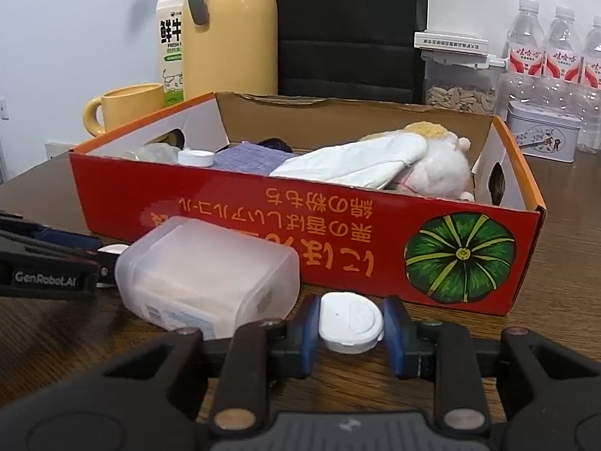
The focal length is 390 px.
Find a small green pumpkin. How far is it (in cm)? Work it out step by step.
Position in the image: (460, 256)
Opposite edges: (404, 260), (515, 253)
Size in the image = sqrt((515 - 404)^2 + (260 - 253)^2) = 111 px
Physical size: about 5.9 cm
Distance = focal length * physical size / size in the image = 390 * 5.9 / 111 = 20.7 cm
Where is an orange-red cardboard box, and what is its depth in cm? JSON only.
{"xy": [430, 251], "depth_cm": 20.1}
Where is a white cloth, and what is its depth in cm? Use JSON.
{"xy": [369, 164], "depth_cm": 24.6}
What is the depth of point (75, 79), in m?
0.879
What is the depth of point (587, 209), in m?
0.353
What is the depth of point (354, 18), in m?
0.521
